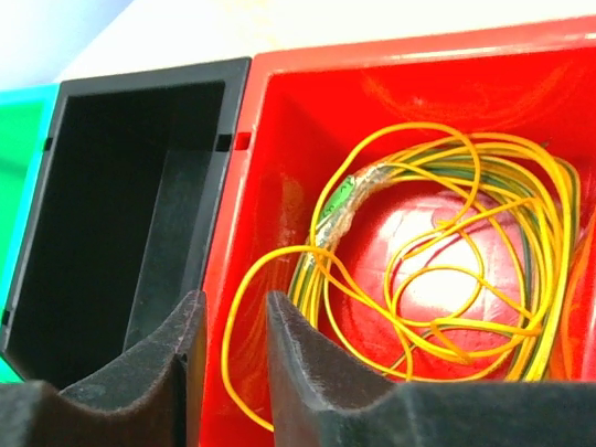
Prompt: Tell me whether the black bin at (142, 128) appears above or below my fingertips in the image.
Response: In the image, the black bin at (142, 128) is above the fingertips.

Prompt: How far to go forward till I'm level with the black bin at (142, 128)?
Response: Approximately 0.131 m.

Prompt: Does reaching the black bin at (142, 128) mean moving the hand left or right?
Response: Left, that's it.

